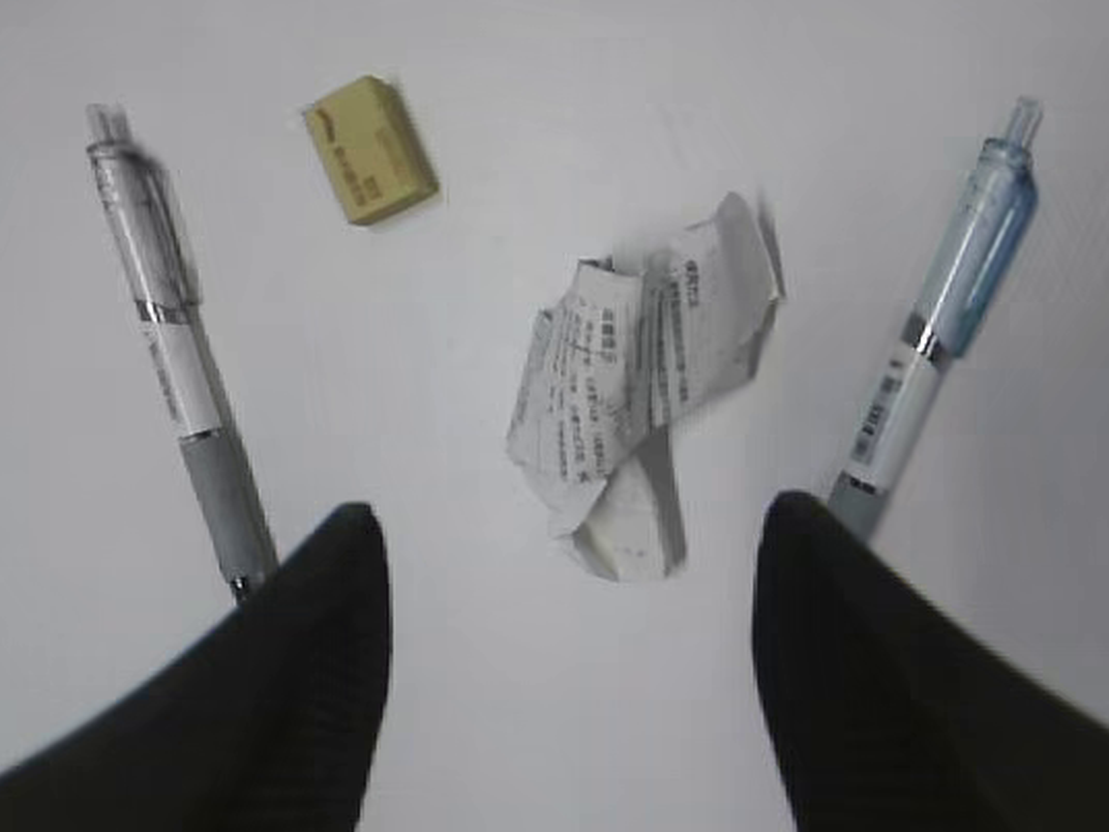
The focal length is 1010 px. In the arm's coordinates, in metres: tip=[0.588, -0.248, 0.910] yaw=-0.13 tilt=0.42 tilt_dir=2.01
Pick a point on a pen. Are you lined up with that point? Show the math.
Pen: at (1000, 195)
Spot straight below the gripper: (687, 427)
Gap right in the image ≈ 0.069 m
Gap up in the image ≈ 0.053 m
Image right, in the arm's axes = (cos(yaw), sin(yaw)) = (cos(-0.13), sin(-0.13)) = (0.992, -0.130)
Image up, in the arm's axes = (-sin(yaw), cos(yaw)) = (0.130, 0.992)
Move = gap right * image right + gap up * image up = 0.069 * (0.992, -0.130) + 0.053 * (0.130, 0.992) = (0.075, 0.044) m
New position = tip + move = (0.588, -0.248) + (0.075, 0.044) = (0.663, -0.204) m
Distance to move = sqrt(0.075^2 + 0.044^2) = 0.087 m
Lined up (within 0.02 m)? 0.087 >= 0.02, so no
